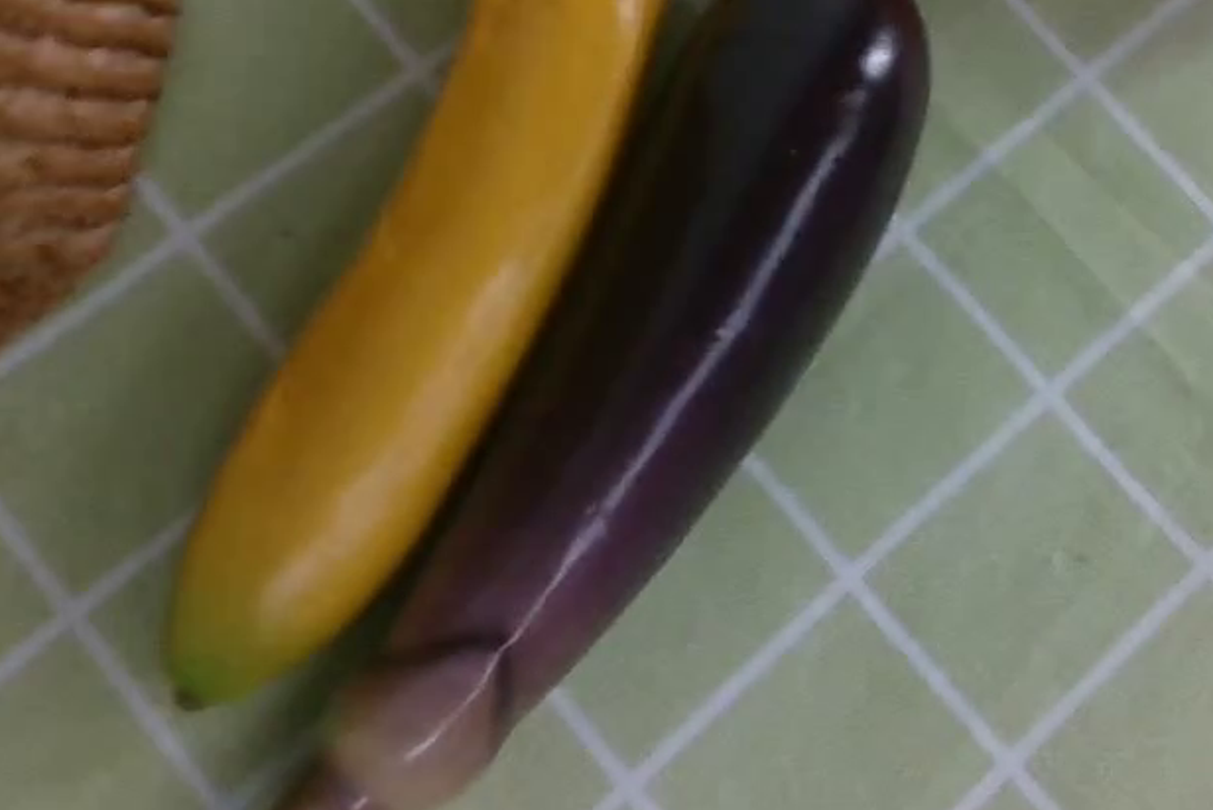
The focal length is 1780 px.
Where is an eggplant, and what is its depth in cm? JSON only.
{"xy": [672, 292], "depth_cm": 27.6}
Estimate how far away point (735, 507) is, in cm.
30.3
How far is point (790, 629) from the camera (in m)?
0.297
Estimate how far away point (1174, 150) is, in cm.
34.2
